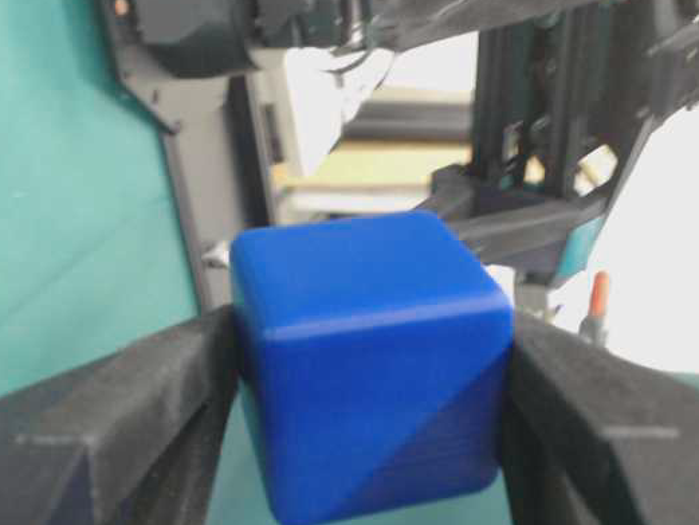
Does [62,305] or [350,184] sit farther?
[350,184]

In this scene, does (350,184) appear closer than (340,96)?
No

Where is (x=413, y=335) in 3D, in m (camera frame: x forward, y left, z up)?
(0.123, -0.009, -0.010)

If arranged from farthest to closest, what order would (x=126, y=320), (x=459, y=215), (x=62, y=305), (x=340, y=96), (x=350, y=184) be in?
(x=350, y=184)
(x=340, y=96)
(x=126, y=320)
(x=62, y=305)
(x=459, y=215)

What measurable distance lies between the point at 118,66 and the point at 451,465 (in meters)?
0.495

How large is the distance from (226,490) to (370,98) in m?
1.119

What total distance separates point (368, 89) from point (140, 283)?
24.00 inches

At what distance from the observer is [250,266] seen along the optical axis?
0.136 meters

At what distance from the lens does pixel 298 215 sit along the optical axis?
1.815 metres

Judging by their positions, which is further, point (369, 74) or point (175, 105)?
point (369, 74)

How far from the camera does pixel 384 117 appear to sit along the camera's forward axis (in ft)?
5.534

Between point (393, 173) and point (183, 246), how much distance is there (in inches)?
42.34

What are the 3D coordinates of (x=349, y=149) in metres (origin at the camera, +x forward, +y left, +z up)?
(1.714, 0.000, 0.219)

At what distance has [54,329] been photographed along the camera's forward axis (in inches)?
21.64

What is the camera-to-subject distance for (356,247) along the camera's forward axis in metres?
0.141

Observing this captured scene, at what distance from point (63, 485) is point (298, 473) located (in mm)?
52

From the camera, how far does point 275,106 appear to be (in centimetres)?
92.3

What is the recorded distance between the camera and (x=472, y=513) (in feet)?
2.091

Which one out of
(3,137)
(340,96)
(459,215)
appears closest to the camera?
(459,215)

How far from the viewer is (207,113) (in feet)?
2.237

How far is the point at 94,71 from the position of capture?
0.579 meters

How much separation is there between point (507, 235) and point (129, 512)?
20.0 cm

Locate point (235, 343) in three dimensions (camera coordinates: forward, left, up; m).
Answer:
(0.151, 0.020, -0.014)
